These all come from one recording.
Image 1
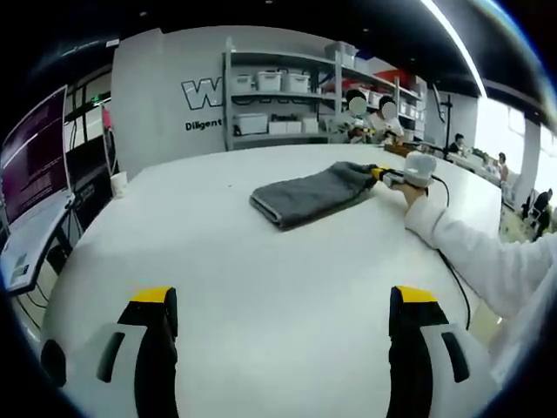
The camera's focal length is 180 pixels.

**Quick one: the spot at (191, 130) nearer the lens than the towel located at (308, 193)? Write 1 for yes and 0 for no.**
0

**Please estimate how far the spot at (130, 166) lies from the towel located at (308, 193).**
Approximately 279.2 cm.

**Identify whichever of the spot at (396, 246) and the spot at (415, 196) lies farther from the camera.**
The spot at (415, 196).

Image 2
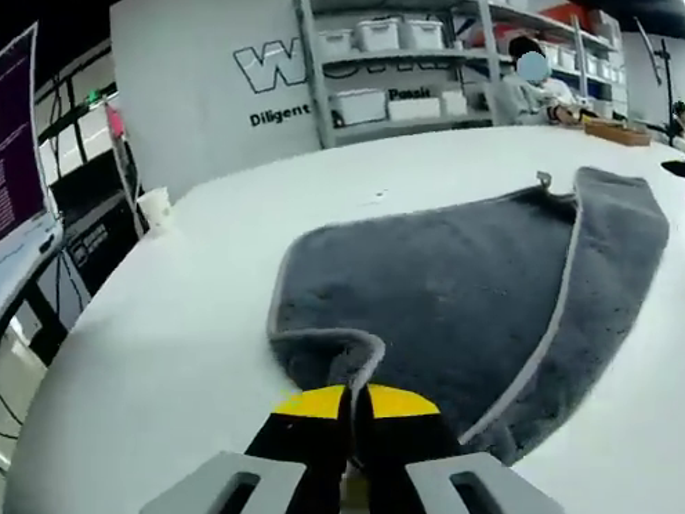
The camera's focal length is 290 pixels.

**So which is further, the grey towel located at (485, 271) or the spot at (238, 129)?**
The spot at (238, 129).

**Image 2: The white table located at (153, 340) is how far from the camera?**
Approximately 23.4 cm.

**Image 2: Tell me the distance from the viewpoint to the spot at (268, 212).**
Approximately 48.7 cm.

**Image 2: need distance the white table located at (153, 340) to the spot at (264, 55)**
Approximately 261.8 cm.

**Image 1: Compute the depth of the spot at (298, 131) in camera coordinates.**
Approximately 249.0 cm.

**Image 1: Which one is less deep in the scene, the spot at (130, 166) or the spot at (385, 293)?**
The spot at (385, 293).

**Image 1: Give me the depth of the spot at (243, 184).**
Approximately 54.5 cm.

